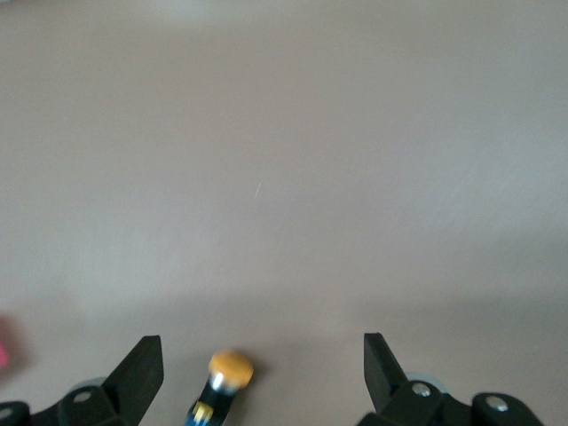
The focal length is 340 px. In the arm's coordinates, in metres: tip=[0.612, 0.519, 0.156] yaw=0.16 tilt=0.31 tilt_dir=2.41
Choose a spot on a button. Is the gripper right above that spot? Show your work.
Button: at (225, 377)
Where the gripper would land: (305, 299)
Gap right in the picture ~ -0.065 m
Gap up in the picture ~ -0.062 m
Picture right, in the arm's axes = (cos(yaw), sin(yaw)) = (cos(0.16), sin(0.16)) = (0.987, 0.159)
Picture up, in the arm's axes = (-sin(yaw), cos(yaw)) = (-0.159, 0.987)
Move = gap right * picture right + gap up * picture up = -0.065 * (0.987, 0.159) + (-0.062) * (-0.159, 0.987) = (-0.054, -0.072) m
Target = tip + move = (0.612, 0.519) + (-0.054, -0.072) = (0.558, 0.447) m
Length of the move = sqrt((-0.054)**2 + (-0.072)**2) = 0.090 m
Lined up (within 0.02 m)? 0.090 >= 0.02, so no
